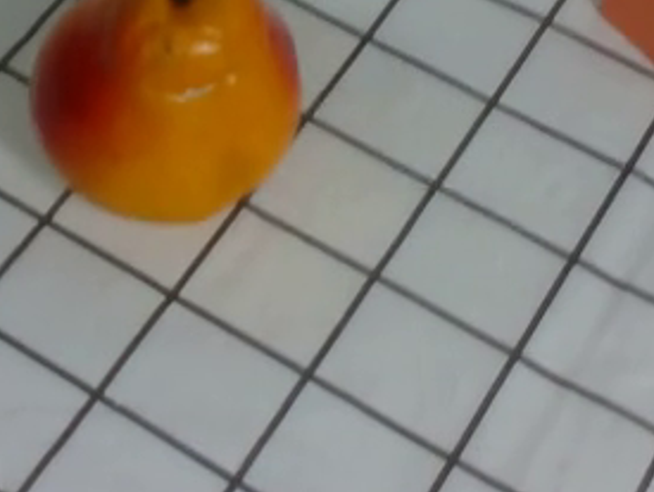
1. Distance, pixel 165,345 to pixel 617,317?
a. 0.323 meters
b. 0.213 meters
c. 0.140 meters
c
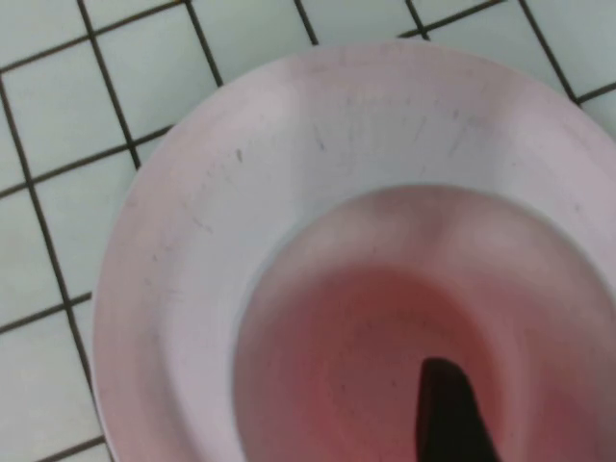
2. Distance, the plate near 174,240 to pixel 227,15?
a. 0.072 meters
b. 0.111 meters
b
